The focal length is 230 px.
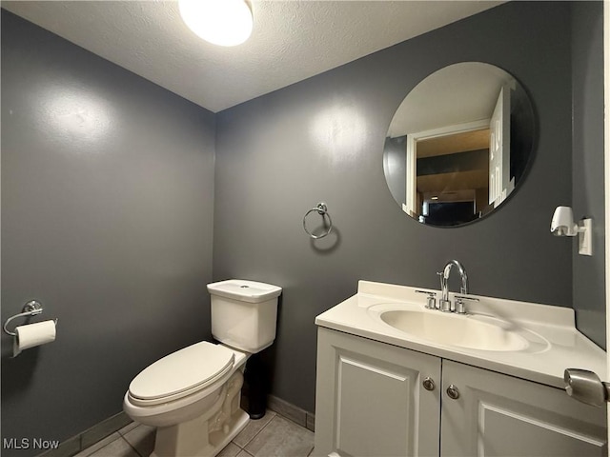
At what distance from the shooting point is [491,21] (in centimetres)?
102

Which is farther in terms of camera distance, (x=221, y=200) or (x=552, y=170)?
(x=221, y=200)

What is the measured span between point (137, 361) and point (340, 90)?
212cm

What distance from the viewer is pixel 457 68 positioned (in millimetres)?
1088

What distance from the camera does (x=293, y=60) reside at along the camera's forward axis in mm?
1357

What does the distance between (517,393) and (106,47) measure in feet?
7.49

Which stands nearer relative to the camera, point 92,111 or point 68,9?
point 68,9

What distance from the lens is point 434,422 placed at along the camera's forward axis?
2.33ft

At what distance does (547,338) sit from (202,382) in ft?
4.55

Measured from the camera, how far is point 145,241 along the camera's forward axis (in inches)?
60.1

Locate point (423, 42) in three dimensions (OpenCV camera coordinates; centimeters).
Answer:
(60, -94, 117)

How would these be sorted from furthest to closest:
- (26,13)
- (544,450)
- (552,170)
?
(26,13)
(552,170)
(544,450)

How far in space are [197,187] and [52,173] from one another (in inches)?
30.9

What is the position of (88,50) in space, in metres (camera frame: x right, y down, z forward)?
(-1.22, -1.00, 1.30)

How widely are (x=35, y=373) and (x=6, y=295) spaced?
41 cm

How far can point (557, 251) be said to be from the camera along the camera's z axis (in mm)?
899

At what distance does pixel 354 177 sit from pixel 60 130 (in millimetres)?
1575

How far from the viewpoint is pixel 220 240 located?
1.90m

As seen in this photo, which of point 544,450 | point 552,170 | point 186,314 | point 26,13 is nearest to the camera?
point 544,450

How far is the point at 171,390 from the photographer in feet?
3.36

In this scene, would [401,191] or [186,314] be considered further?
[186,314]

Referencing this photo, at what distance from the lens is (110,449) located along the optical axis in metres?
1.25

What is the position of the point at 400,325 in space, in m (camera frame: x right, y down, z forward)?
(0.44, 0.45, 1.07)
